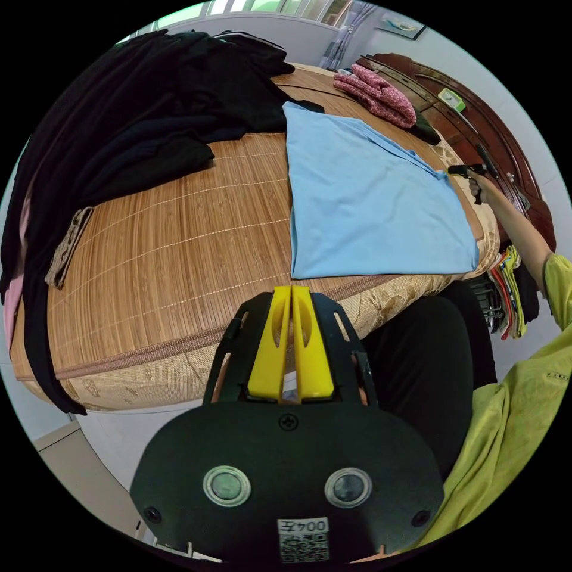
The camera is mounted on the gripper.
distance from the spot at pixel [381, 304] to the bed at [178, 239]? [cm] A rough figure will do. Just the number.
27

In this picture, how far from the camera is the bed at [178, 239]? [cm] A rough figure will do. Just the number.
17

So is the blue short sleeve shirt at [369, 196] further from the camera than 15 centimeters, would you say?
yes

Is the spot at pixel [274, 212] at less than 30 centimeters from the camera?
yes

What distance is the spot at pixel [152, 333] from the camera at? [cm] A rough figure will do. Just the number.
14

How far is the spot at pixel [159, 219] from the spot at pixel [417, 307]? [cm] A rough figure will do. Just the number.
42

